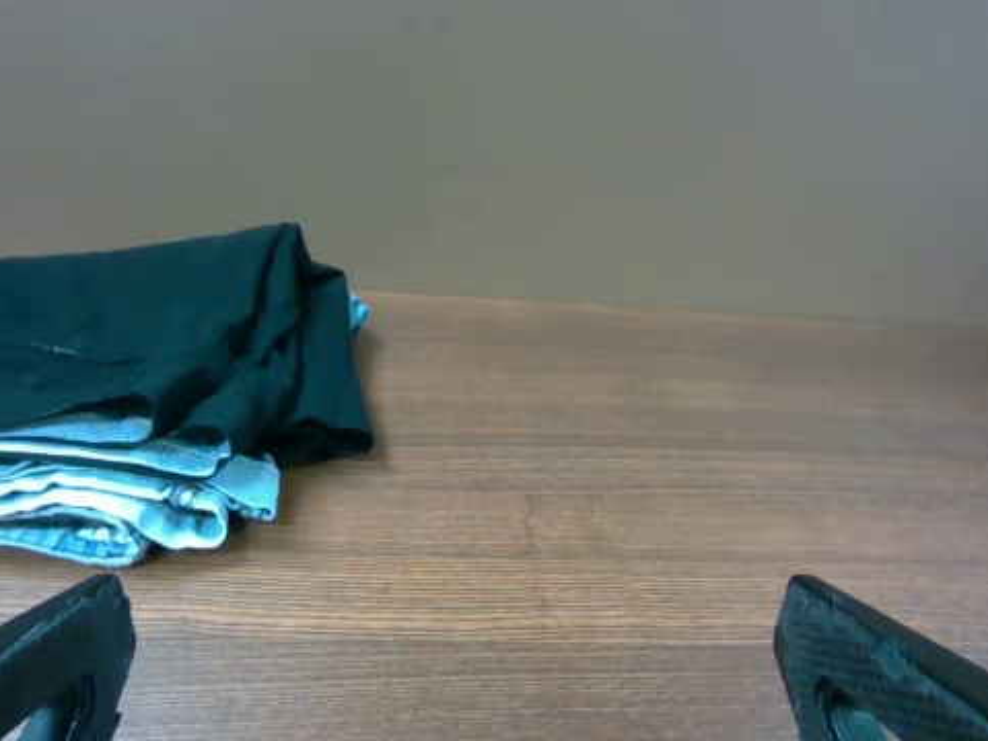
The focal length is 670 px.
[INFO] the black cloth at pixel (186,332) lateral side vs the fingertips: left
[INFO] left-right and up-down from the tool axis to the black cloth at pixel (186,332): left 0.16 m / down 0.07 m
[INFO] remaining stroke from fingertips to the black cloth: 0.28 m
